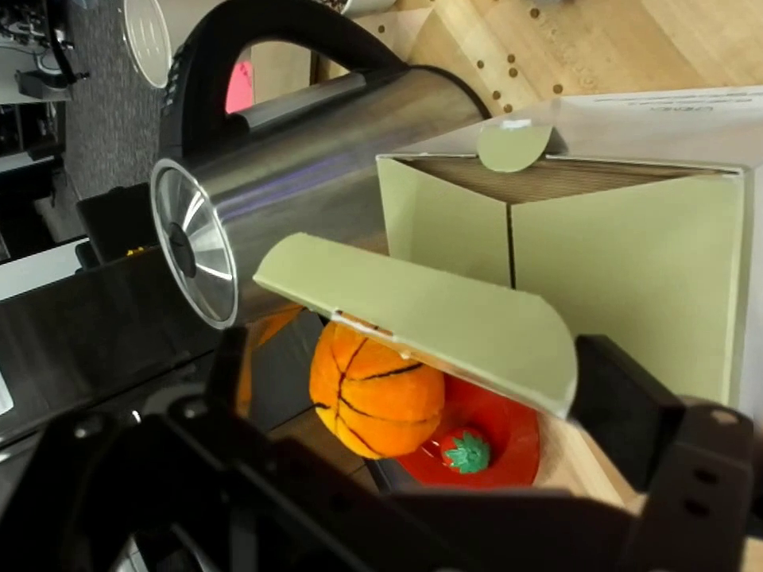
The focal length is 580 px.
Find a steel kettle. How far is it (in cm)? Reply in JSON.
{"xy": [265, 169], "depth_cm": 35.8}
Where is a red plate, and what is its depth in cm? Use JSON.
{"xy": [484, 411], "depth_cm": 52.9}
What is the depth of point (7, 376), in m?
2.172
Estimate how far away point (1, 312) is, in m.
2.268
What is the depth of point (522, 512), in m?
0.090
